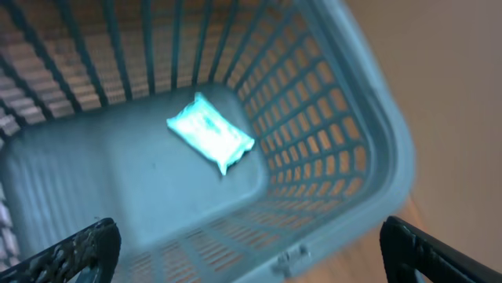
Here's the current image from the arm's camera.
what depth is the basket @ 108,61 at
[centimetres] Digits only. 31.0
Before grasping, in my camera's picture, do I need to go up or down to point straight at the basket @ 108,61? up
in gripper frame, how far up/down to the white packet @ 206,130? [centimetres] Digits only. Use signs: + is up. -9.5
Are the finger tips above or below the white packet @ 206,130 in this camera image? below
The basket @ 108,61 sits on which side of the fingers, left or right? left
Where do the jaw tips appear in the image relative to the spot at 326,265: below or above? above
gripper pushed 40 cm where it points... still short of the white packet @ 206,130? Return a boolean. false
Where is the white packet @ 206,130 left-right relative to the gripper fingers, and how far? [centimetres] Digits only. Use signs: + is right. -7.4
